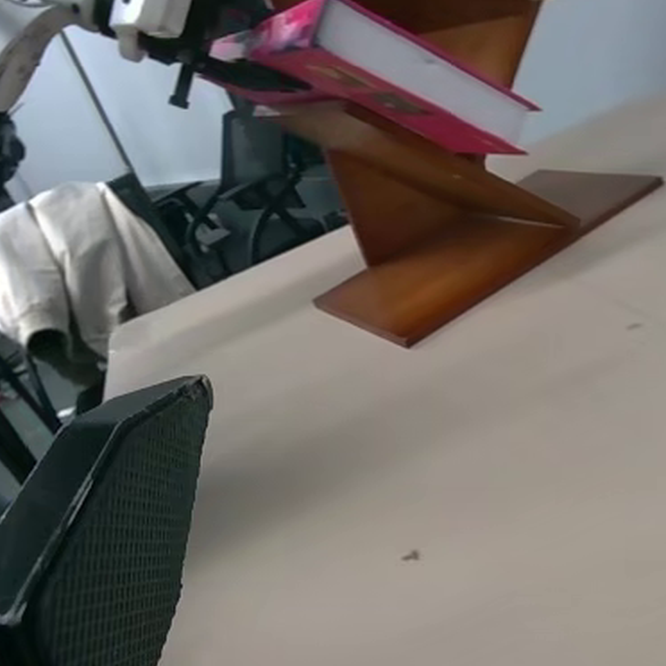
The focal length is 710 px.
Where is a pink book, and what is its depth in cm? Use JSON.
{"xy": [324, 42], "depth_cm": 38.4}
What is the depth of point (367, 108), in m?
0.474
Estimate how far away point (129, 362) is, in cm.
72.1
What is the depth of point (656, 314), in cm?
44.5
